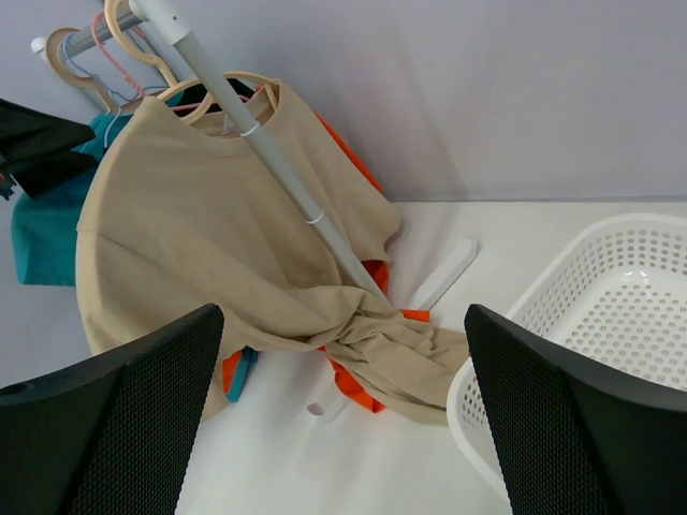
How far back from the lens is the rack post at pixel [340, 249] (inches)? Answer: 20.7in.
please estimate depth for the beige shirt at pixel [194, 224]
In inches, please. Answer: 15.1in.
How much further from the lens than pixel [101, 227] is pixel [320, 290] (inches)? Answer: 8.3in.
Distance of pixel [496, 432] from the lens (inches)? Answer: 4.7in.
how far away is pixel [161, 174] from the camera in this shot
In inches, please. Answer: 14.3in.
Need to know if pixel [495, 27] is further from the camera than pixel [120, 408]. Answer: Yes.
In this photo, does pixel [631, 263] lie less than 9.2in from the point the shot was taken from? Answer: No.
